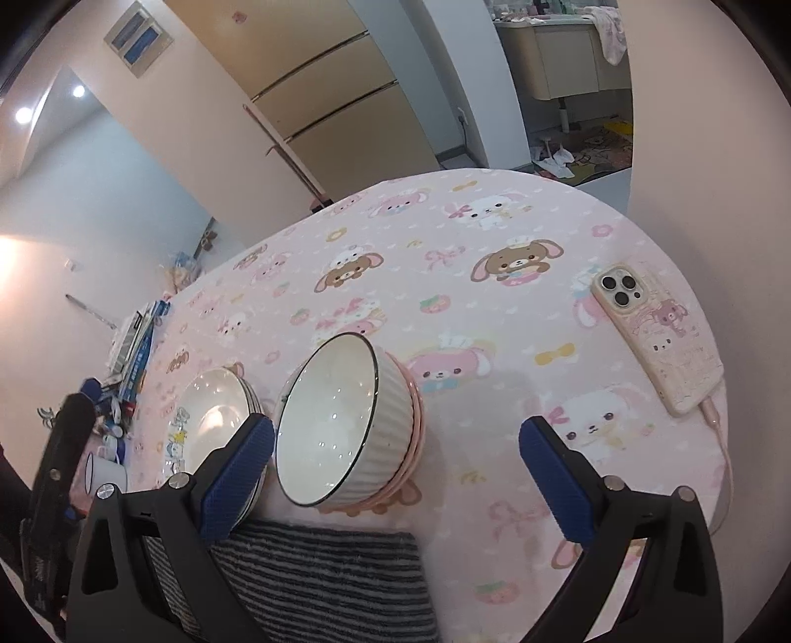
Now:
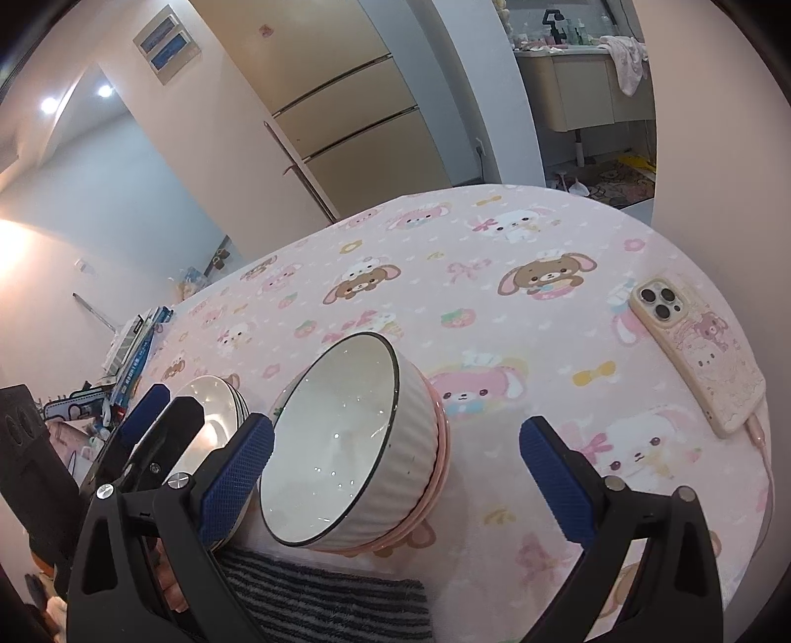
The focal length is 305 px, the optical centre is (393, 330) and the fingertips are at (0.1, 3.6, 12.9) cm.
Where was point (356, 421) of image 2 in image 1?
[348, 403]
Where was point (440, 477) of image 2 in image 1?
[416, 446]
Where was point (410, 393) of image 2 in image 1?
[387, 385]
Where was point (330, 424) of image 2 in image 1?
[327, 407]
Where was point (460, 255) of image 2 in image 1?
[436, 243]
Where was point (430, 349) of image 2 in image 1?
[410, 333]
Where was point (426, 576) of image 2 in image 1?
[416, 529]
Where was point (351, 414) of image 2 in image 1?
[344, 398]
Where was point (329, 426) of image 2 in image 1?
[326, 409]
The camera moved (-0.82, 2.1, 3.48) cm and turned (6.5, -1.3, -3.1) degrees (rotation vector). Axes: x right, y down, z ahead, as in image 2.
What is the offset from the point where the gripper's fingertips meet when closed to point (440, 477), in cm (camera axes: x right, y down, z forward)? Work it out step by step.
Match in image 1: (416, 446)
Lens distortion: too large to triangulate
Depth by eye ~ 12.9 cm
Right of the camera ~ 2.2 cm
Down from the camera ~ 6.9 cm
Offset = (right, down, depth) - fingertips = (2.2, 6.9, 12.9) - (0.1, 3.6, 12.9) = (2.1, 3.3, 0.0) cm
Between the fingers? no
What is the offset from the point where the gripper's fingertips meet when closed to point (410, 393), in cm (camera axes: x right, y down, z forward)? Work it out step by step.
Match in image 1: (387, 385)
Lens distortion: small
Corrected for the turn = (387, 385) rotated by (-6.5, 1.3, 3.1) degrees = (390, 421)
Disparity in y = 421 - 393 = 28 px
Pixels from centre = 421 - 330 = 91 px
Depth = (focal length * move down - pixels from centre * move ahead) / disparity = (305 * 2.1 - 91 * 3.48) / 28 = (640.5 - 316.68) / 28 = 323.82 / 28 = 11.6 cm
Right of the camera = (x - centre x) * depth / focal length = (410 - 393) * 11.6 / 305 = 0.6 cm
Down from the camera = (y - centre y) * depth / focal length = (393 - 330) * 11.6 / 305 = 2.4 cm
Offset = (right, down, depth) - fingertips = (0.6, 2.4, 11.6) - (0.1, 3.6, 12.9) = (0.5, -1.2, -1.3) cm
Between the fingers? maybe
